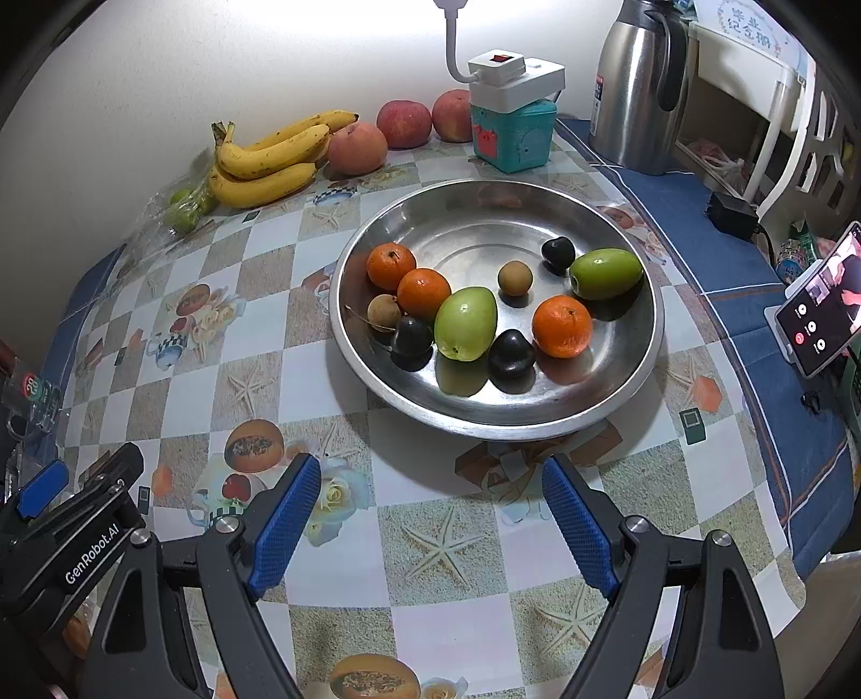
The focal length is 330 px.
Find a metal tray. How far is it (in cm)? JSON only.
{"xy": [461, 229], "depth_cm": 26.7}
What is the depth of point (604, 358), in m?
0.20
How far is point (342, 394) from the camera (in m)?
0.21
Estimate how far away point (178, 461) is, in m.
0.20
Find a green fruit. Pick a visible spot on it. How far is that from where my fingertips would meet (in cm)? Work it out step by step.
Where the fingertips would meet: pixel (431, 460), depth ≈ 12.9 cm
Green fruit: pixel (464, 326), depth ≈ 18.4 cm
Forward = object depth − fingertip depth = 18.4 − 12.9 = 5.5 cm
Right of the fingertips ≈ 1.9 cm
Down from the fingertips ≈ -6.1 cm
Total distance = √(forward² + right² + down²) = √(5.5² + 1.9² + (-6.1)²) = 8.4 cm
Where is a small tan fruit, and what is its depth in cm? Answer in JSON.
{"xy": [515, 275], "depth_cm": 21.4}
